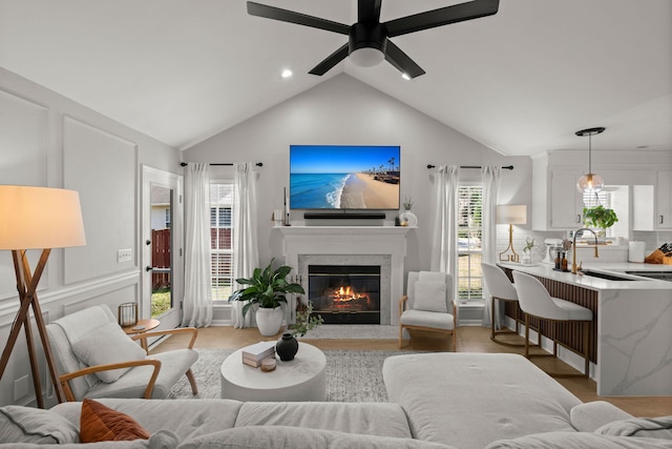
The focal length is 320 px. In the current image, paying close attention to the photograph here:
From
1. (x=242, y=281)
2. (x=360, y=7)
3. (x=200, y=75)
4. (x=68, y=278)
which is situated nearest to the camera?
(x=360, y=7)

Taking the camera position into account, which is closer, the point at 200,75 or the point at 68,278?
the point at 68,278

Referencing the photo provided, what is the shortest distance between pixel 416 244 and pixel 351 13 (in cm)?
290

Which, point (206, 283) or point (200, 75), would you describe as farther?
point (206, 283)

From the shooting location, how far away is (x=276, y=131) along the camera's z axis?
4.53 meters

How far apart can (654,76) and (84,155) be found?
14.9ft

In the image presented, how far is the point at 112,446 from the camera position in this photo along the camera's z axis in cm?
84

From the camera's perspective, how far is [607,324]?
2.73m

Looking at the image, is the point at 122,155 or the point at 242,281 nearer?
the point at 122,155

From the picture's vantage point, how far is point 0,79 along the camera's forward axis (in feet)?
6.63

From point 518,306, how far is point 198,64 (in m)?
4.51

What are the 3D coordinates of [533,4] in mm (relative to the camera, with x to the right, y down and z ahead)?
(1350, -1497, 2207)

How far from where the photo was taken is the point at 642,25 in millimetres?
2100

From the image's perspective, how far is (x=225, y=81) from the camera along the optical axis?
3404mm

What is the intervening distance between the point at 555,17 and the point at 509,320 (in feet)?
11.7

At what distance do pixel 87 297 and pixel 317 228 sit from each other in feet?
8.27

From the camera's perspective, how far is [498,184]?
446 centimetres

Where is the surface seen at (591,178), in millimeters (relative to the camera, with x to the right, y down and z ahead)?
(2797, -505, 3539)

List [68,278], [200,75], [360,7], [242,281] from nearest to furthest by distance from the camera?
1. [360,7]
2. [68,278]
3. [200,75]
4. [242,281]

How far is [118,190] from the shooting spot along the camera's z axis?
3139 mm

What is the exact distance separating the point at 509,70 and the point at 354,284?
3068 millimetres

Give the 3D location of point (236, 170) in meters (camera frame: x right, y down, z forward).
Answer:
(-1.36, -0.73, 4.42)

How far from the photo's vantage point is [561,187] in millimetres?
4270
